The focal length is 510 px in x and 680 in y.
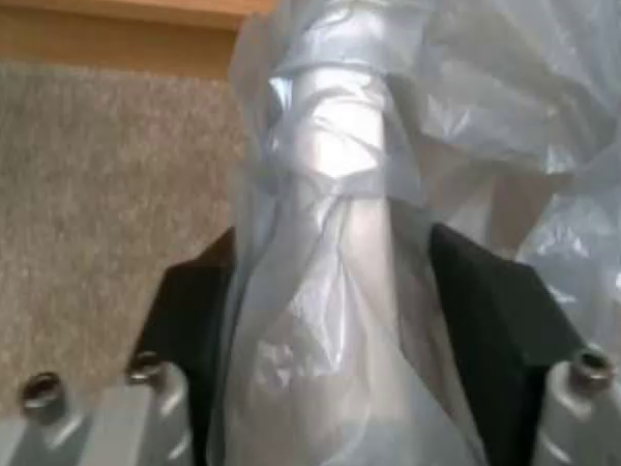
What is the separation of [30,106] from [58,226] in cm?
8.5

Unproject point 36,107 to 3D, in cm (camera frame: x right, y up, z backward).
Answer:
(-21.7, 7.5, -39.4)

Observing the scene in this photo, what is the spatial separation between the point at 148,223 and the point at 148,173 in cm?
3.2

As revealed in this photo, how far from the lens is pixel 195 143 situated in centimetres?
40.1

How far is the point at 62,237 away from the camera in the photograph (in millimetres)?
363

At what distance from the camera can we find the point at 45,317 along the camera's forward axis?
13.53 inches

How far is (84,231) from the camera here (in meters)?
0.37

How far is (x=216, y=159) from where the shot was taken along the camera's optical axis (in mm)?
398

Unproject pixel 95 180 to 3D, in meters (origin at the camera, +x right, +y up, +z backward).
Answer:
(-0.164, 0.030, -0.381)

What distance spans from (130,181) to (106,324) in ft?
0.28

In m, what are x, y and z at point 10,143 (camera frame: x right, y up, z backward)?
(-0.231, 0.052, -0.382)

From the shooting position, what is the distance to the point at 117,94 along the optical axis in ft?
1.33

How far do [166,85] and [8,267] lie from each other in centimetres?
15.8

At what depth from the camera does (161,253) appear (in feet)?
1.22

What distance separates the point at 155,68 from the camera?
41.1cm

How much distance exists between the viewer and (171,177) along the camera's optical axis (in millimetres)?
389

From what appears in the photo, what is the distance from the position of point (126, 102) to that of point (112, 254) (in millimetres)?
99
